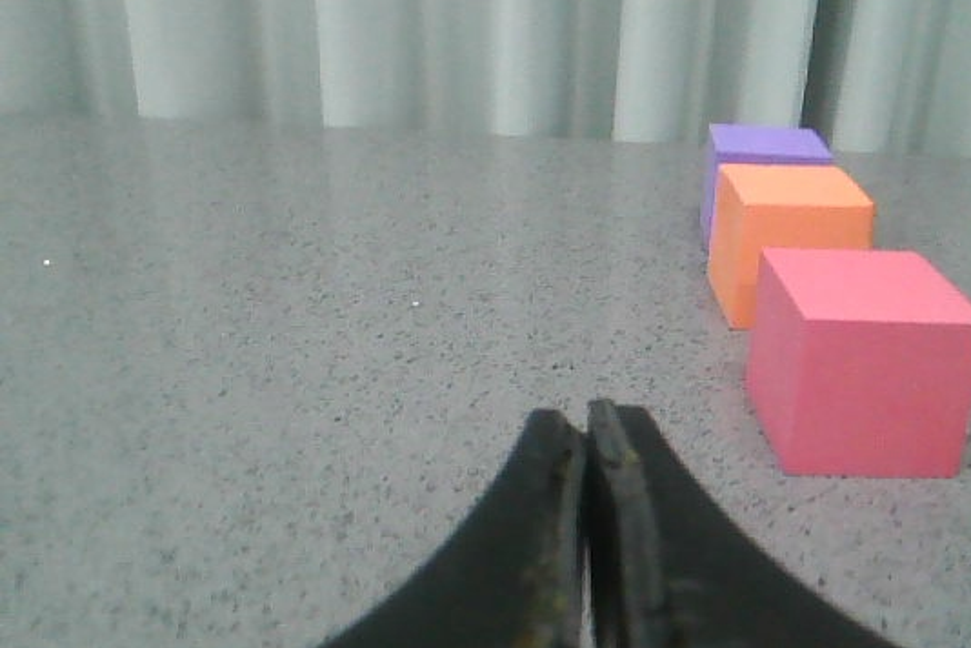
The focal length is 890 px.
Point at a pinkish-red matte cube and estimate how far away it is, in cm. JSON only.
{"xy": [866, 350], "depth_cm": 28.7}
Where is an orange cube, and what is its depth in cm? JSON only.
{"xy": [770, 204], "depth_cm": 38.3}
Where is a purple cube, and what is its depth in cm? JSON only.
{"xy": [733, 144], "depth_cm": 48.0}
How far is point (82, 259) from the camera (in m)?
0.447
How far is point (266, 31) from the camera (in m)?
0.718
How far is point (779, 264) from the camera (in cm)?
32.2
